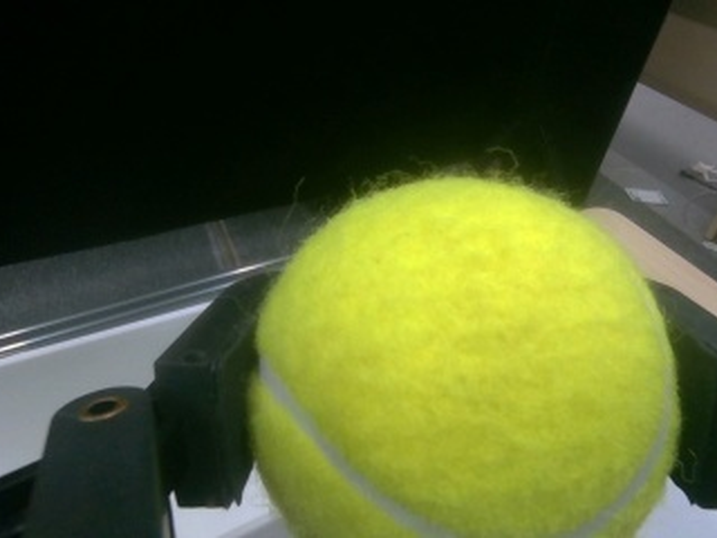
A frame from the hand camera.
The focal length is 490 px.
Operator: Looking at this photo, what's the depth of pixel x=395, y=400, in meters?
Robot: 0.061
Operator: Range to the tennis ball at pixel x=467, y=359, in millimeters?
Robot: 60
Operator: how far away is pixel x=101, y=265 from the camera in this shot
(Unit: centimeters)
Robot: 136.4
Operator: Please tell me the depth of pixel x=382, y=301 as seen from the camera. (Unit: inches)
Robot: 2.5
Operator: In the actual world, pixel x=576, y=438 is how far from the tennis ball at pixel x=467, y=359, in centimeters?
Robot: 1.7
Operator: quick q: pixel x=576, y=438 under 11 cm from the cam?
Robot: Yep
